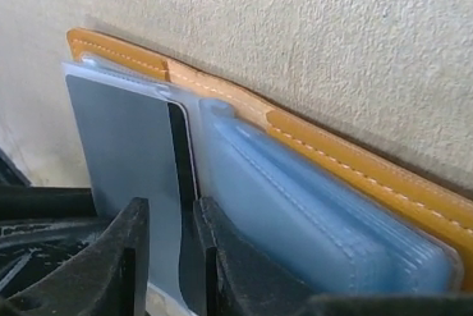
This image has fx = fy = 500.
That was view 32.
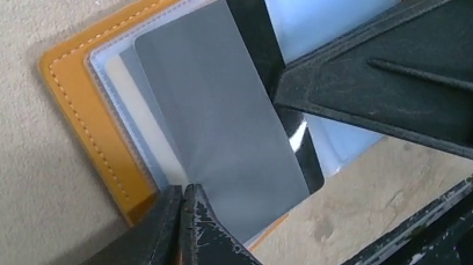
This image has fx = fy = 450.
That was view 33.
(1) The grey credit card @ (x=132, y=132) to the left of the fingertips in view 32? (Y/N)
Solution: Y
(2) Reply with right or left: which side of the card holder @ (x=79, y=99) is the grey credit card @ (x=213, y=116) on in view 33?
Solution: right
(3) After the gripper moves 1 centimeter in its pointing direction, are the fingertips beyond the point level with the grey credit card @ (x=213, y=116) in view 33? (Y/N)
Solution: N
